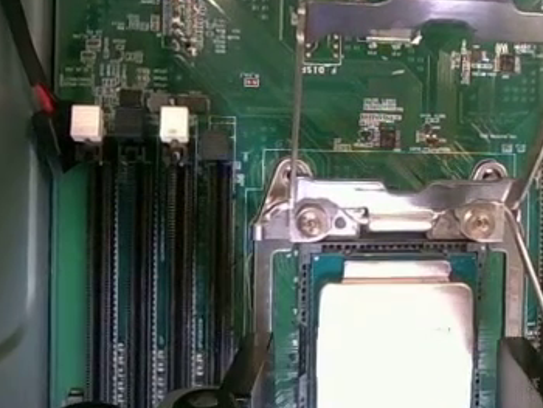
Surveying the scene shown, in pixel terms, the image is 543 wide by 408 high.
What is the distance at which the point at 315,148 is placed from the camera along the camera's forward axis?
0.166 meters

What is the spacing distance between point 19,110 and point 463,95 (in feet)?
0.374

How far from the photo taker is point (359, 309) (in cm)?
16.1

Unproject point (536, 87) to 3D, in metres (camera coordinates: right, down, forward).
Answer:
(0.075, -0.033, 0.165)

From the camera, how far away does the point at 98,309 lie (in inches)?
6.53

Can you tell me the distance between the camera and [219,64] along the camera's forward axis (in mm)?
164

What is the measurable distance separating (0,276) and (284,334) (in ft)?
0.231

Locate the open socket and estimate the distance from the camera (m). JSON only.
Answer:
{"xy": [388, 204], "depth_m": 0.162}

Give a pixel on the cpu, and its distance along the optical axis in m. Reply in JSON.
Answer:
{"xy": [394, 357], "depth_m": 0.162}

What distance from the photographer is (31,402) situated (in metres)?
0.163

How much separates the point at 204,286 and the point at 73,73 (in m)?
0.065

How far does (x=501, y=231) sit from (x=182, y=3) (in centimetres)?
10.6

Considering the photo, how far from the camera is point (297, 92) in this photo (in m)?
0.148

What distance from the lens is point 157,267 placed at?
0.165 metres

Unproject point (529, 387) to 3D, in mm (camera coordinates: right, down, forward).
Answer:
(49, 35, 114)

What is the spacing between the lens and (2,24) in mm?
139
